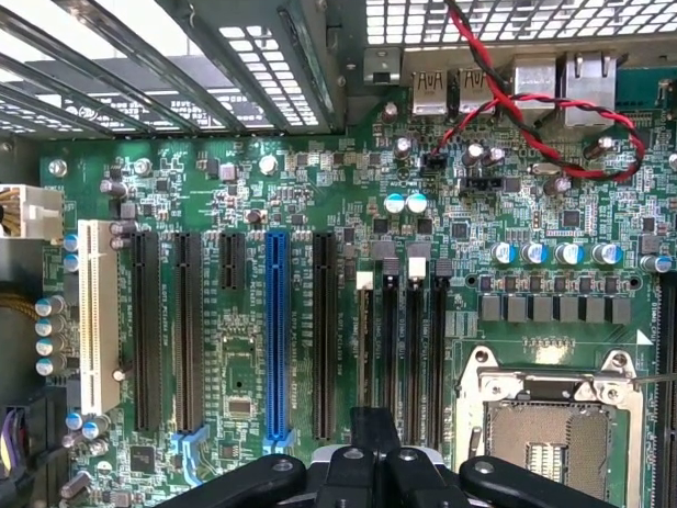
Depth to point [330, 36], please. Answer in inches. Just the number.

5.2

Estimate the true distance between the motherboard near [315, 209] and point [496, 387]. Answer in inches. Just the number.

4.3

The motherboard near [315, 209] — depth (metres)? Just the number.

0.191

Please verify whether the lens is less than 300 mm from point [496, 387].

yes

